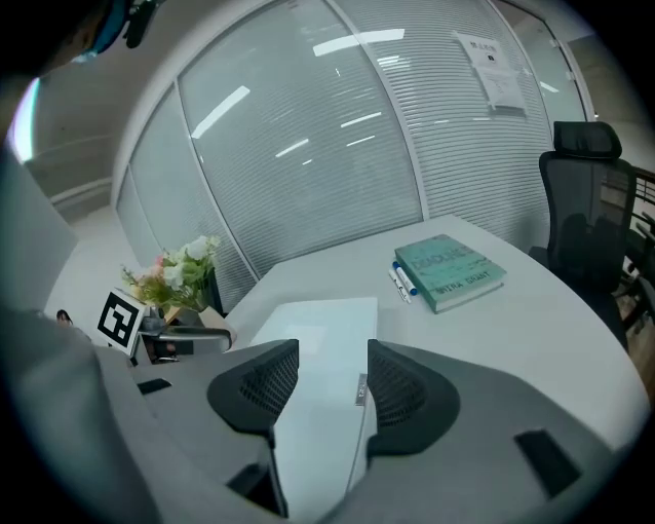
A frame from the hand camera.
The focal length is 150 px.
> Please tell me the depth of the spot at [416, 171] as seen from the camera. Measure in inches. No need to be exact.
24 inches
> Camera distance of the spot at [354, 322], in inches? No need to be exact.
10 inches
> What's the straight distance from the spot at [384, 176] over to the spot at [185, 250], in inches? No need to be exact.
32 inches
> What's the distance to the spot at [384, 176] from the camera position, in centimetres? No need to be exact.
66 centimetres
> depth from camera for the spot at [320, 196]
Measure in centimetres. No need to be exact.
75 centimetres
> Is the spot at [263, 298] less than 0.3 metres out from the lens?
no
